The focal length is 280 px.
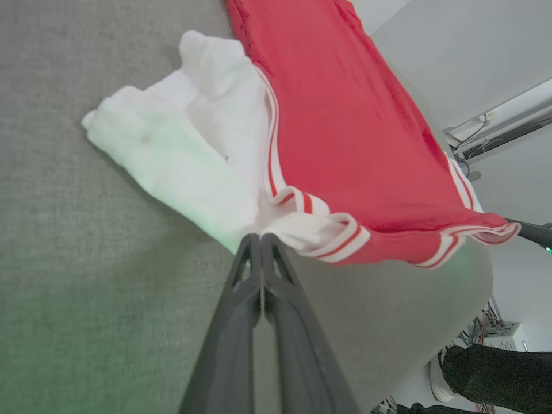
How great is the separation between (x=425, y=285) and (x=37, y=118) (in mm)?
348

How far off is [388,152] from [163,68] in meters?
0.239

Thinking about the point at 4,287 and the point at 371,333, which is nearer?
the point at 4,287

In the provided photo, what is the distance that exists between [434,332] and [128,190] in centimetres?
31.2

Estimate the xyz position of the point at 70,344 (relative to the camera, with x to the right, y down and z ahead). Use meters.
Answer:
(-0.081, 0.055, 0.107)

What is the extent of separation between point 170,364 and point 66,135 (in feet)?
0.380

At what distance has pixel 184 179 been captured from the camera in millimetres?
131

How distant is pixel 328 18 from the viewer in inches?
12.72

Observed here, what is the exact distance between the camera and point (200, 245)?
0.149 meters

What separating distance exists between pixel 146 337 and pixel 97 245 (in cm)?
4.7

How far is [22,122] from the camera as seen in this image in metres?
0.112

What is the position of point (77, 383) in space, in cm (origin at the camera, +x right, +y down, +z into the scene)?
(-7.8, 7.0, 10.6)

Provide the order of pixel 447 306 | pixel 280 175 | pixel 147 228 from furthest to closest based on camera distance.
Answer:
pixel 447 306 → pixel 280 175 → pixel 147 228

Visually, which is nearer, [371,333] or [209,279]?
[209,279]

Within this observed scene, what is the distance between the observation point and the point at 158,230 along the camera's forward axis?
137 mm

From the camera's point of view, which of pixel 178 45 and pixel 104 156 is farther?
pixel 178 45

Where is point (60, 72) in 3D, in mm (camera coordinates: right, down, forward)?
(-104, -65, 127)

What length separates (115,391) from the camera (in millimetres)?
114

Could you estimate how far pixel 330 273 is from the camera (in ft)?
0.698

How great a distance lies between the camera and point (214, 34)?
0.203m

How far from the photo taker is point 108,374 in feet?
0.372

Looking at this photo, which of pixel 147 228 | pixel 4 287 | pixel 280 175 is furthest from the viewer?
pixel 280 175

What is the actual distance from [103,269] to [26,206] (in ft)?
0.130
